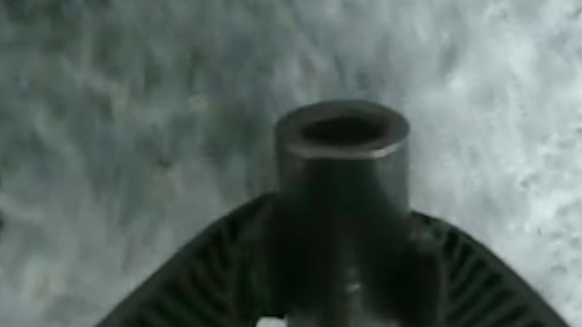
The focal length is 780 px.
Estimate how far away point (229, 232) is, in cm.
11.5
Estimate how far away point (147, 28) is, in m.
0.142
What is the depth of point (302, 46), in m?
0.138
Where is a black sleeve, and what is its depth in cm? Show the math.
Position in the image: (342, 183)
Edges: (275, 247), (409, 224)
Span in pixels = sqrt((409 - 275)**2 + (247 - 224)**2) = 136 px
Physical span ~ 2.0 cm
Depth = focal length * physical span / span in pixels = 780 * 2.0 / 136 = 11.5 cm
